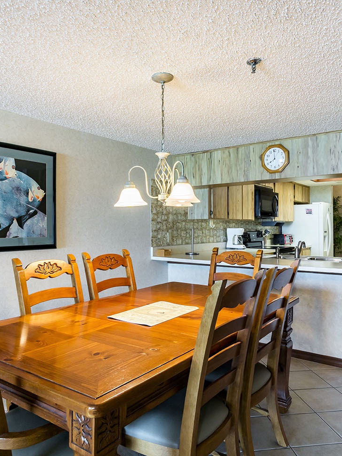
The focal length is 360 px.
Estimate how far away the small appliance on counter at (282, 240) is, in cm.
632.0
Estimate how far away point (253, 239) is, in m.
5.70
